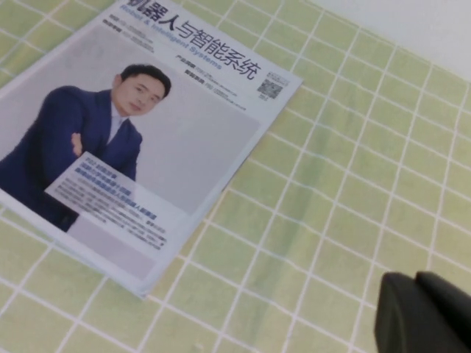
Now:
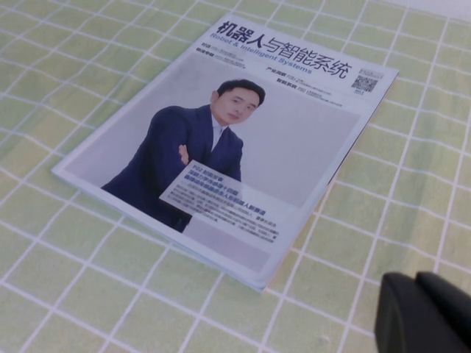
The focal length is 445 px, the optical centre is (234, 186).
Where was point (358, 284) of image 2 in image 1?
[235, 294]
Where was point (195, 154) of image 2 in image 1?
[89, 145]
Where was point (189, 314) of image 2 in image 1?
[67, 318]
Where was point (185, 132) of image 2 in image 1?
[81, 119]
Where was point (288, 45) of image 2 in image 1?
[201, 32]
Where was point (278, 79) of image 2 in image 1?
[186, 71]
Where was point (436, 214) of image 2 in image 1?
[314, 229]
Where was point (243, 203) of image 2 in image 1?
[135, 205]
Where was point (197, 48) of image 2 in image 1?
[104, 20]
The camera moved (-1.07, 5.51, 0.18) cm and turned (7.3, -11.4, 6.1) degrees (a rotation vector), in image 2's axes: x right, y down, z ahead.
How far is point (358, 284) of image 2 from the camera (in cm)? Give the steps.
Match in image 1: (235, 294)
Lens distortion: small
Without the rotation = (235, 294) rotated by (-7.3, 11.4, -6.1) degrees = (342, 354)
Disparity in y = 354 - 284 = 70 px
Pixels from centre = 354 - 186 = 168 px
Depth = (focal length * move down - pixels from centre * move ahead) / disparity = (445 * 5.51 - 168 * 0.18) / 70 = (2451.95 - 30.24) / 70 = 2421.71 / 70 = 34.6 cm
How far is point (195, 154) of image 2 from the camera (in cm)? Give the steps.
Match in image 1: (89, 145)
Lens distortion: small
Without the rotation = (89, 145) rotated by (-7.3, 11.4, -6.1) degrees = (182, 213)
Disparity in y = 213 - 154 = 59 px
Pixels from centre = 213 - 186 = 27 px
Depth = (focal length * move down - pixels from centre * move ahead) / disparity = (445 * 5.51 - 27 * 0.18) / 59 = (2451.95 - 4.86) / 59 = 2447.09 / 59 = 41.5 cm
